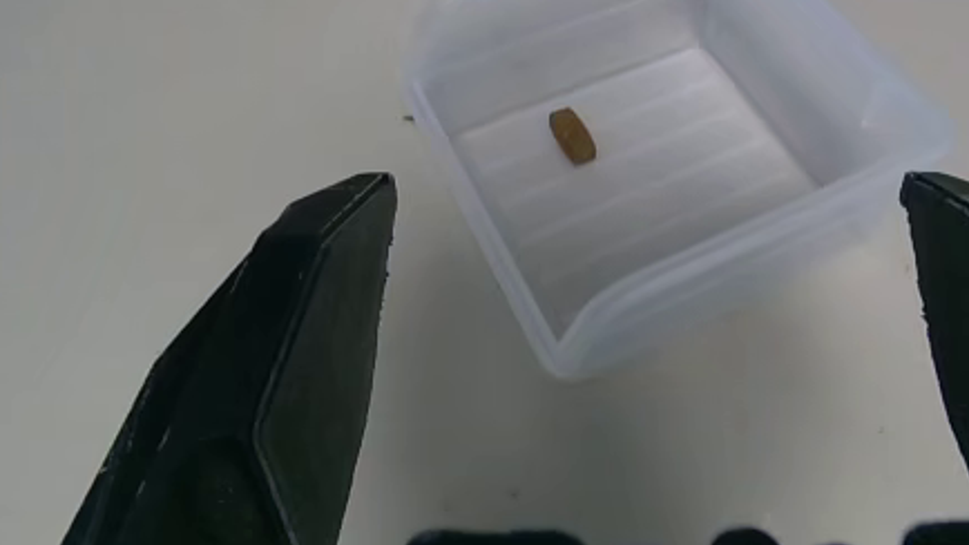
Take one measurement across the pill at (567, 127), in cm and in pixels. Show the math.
Real size ≈ 1.6 cm
Opposite edges: (556, 109), (587, 161)
Apparent size = √((587 - 556)² + (161 - 109)²) = 61 px
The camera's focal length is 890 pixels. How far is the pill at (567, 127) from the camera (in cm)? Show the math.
Depth = focal length × real size / apparent size = 890 × 1.6 / 61 = 23.3 cm
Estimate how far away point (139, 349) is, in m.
0.18
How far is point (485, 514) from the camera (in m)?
0.17
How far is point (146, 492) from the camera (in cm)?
6.9
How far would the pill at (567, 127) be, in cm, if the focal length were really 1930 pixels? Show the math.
Depth = focal length × real size / apparent size = 1930 × 1.6 / 61 = 50.6 cm
